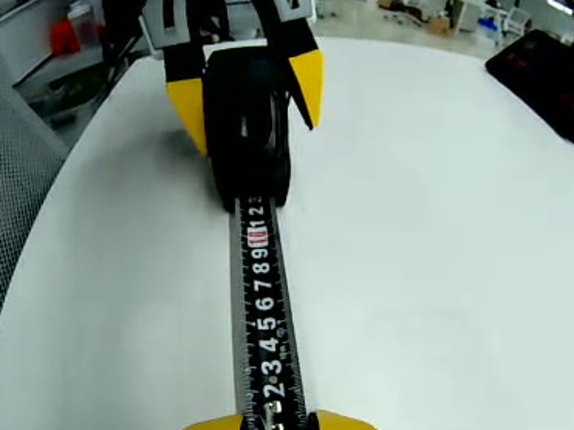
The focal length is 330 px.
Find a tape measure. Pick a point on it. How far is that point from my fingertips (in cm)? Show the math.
Where the fingertips would meet: at (288, 402), depth ≈ 12.5 cm
Tape measure: at (273, 407), depth ≈ 11.7 cm
Forward = object depth − fingertip depth = 11.7 − 12.5 = -0.8 cm
Right of the fingertips ≈ -0.6 cm
Down from the fingertips ≈ -0.2 cm
Straight-line distance = √(forward² + right² + down²) = √((-0.8)² + (-0.6)² + (-0.2)²) = 1.0 cm
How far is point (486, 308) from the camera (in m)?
0.149
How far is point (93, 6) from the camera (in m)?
0.751
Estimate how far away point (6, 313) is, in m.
0.150
